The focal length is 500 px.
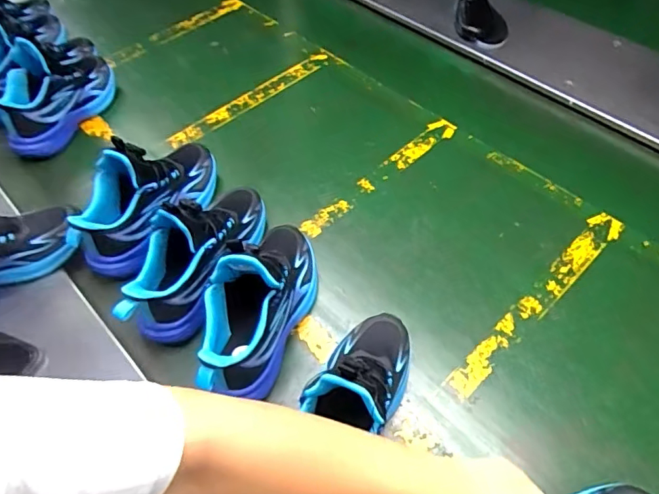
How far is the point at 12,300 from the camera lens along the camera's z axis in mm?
666

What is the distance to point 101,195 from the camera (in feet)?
2.225

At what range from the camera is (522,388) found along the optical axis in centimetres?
57.7

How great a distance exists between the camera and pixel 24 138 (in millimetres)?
799

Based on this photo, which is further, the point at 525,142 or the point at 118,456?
the point at 525,142

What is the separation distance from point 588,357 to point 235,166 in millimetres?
577

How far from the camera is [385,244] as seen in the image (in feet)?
2.278

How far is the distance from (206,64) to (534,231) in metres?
0.688

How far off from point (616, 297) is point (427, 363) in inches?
10.43

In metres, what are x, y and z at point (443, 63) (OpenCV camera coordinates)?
(0.217, -0.348, 0.931)

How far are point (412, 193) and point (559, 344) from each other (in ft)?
0.958

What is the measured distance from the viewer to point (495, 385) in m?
0.579

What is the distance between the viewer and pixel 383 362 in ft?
1.775

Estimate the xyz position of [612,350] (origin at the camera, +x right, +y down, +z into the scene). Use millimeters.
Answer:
(342, 125, 593)

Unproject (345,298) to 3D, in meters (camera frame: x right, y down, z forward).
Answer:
(0.021, 0.068, 0.654)

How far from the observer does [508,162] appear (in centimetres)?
77.8

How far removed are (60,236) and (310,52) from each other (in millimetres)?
587

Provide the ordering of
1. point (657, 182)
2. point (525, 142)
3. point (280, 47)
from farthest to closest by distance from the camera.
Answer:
point (280, 47) > point (525, 142) > point (657, 182)

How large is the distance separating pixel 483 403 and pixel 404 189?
33.2 centimetres

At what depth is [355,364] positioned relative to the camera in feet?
1.504

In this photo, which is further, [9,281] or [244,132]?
[244,132]

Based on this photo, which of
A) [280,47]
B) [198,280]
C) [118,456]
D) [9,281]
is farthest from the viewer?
[280,47]

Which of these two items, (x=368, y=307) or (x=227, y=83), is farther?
(x=227, y=83)
